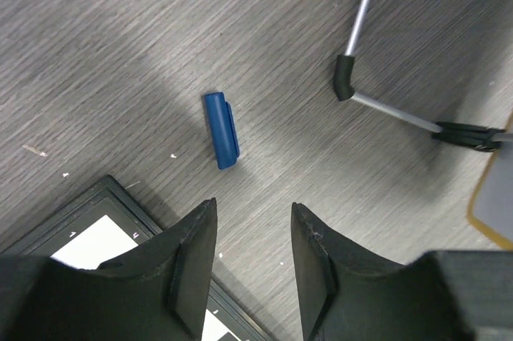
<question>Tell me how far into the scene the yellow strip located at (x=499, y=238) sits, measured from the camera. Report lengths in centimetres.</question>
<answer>Close to 18.2 centimetres.</answer>
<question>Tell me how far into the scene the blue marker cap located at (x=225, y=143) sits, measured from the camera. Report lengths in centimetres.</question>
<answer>Close to 17.1 centimetres.</answer>
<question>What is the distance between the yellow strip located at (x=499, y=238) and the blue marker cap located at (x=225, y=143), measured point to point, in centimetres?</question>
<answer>About 17.1 centimetres apart.</answer>
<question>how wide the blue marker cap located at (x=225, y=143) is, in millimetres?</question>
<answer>About 13 millimetres, judging by the image.</answer>
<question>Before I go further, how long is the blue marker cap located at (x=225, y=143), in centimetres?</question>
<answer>I'd say 4.2 centimetres.</answer>
